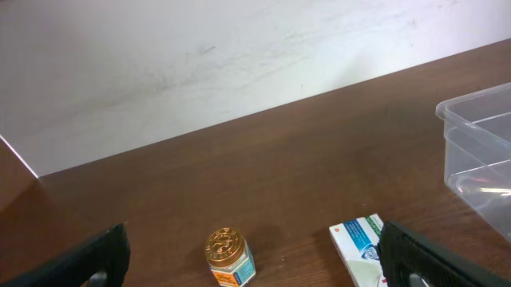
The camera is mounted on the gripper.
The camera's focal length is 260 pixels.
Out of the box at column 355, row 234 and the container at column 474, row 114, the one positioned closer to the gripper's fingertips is the box.
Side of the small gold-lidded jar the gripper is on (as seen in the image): right
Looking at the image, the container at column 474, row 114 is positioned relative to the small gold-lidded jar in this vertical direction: up.
